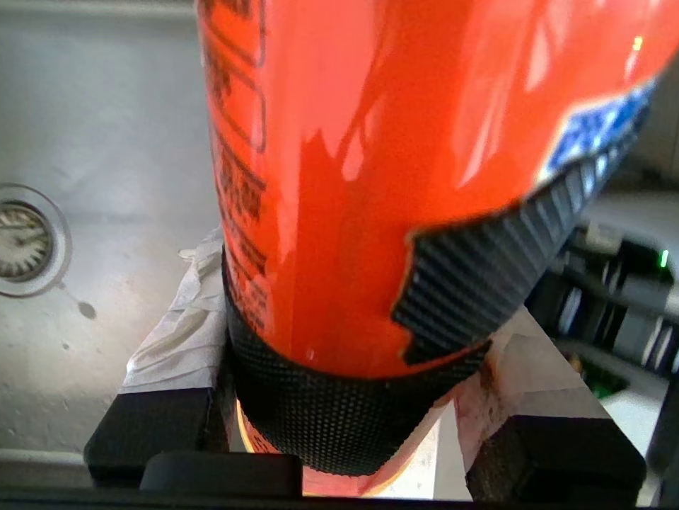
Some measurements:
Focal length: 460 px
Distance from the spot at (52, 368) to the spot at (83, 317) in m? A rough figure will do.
0.07 meters
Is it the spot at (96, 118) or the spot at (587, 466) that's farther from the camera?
the spot at (96, 118)
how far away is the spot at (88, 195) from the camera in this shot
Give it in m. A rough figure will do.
0.45 meters
